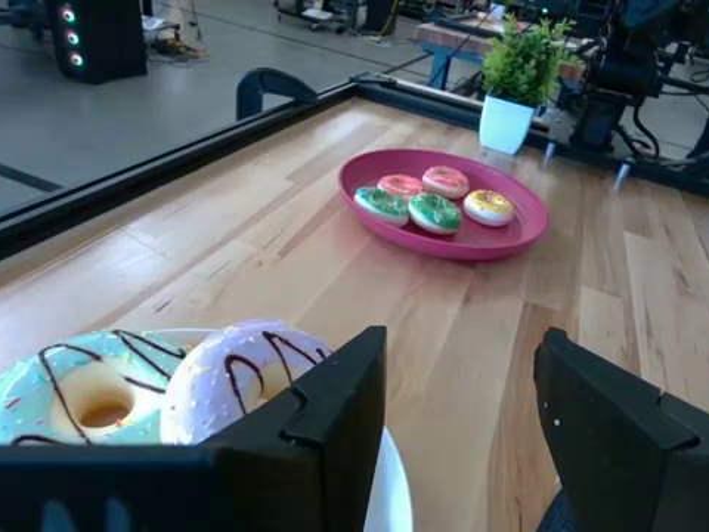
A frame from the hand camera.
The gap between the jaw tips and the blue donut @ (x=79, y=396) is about 139 millimeters.
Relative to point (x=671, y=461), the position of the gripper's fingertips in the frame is higher.
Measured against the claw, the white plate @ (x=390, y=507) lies left.
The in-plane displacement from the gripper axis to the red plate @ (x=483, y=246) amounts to 39 millimeters right and 68 millimeters down.
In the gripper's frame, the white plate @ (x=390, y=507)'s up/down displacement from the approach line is 102 millimeters down.
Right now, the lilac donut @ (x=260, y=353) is 74 millimeters from the gripper tips.
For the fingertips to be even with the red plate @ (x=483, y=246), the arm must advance 308 millimeters.
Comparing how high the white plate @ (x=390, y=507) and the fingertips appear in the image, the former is lower.
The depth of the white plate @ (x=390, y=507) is 195 millimeters.
